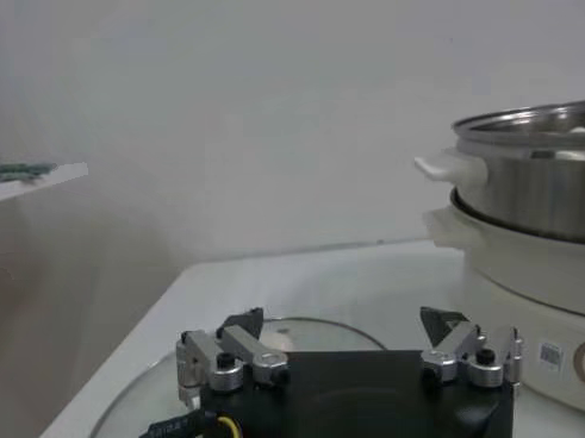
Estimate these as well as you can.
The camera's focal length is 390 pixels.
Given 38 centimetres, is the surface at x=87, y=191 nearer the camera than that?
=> no
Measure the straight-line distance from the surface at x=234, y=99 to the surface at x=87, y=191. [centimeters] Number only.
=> 30.8
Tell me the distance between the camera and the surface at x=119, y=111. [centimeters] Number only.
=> 66.3
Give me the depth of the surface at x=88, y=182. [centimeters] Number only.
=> 70.5
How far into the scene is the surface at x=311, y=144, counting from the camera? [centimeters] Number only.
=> 64.9
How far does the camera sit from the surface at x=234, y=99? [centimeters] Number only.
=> 63.9
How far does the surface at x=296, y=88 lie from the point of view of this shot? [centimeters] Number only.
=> 62.5
